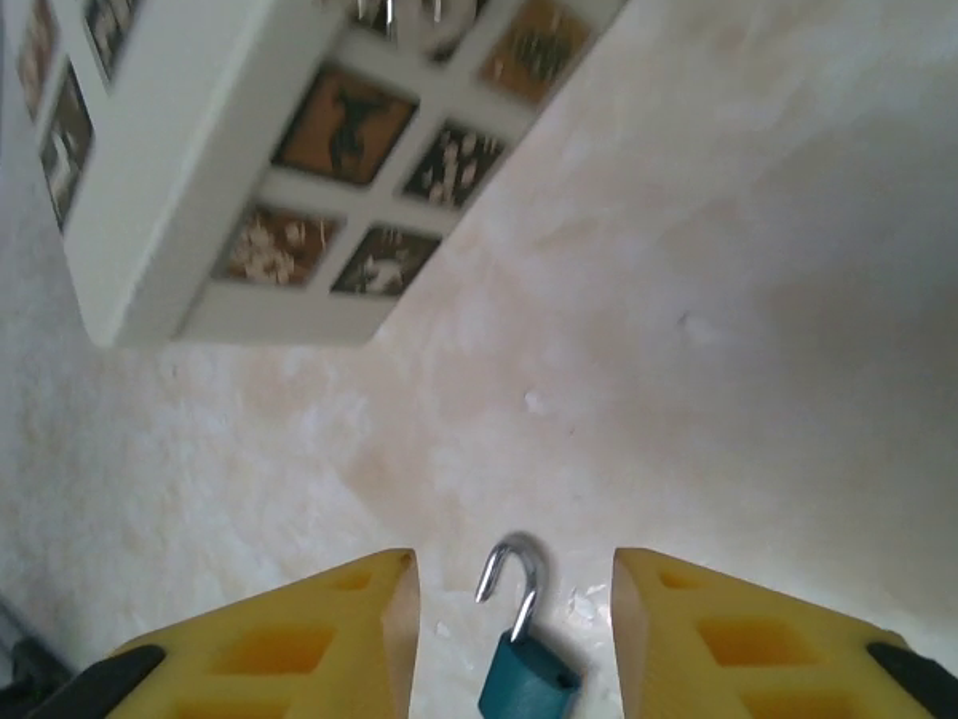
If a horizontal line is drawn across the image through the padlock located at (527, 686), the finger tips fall above it.
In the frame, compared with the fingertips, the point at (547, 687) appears lower.
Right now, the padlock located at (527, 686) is 9 centimetres from the gripper tips.
